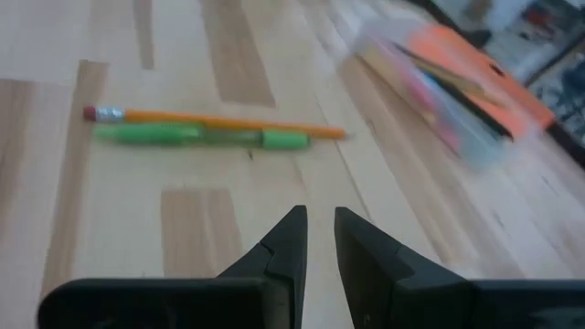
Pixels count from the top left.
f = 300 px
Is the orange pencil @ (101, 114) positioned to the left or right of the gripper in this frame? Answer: Left
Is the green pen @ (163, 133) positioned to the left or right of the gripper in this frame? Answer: Left
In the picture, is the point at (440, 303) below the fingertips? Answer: Yes
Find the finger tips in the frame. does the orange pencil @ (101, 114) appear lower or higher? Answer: Higher
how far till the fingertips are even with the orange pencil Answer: About 68 mm
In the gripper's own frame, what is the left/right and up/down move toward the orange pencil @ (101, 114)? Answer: 118 mm to the left and 25 mm up
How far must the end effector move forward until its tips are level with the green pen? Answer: About 70 mm
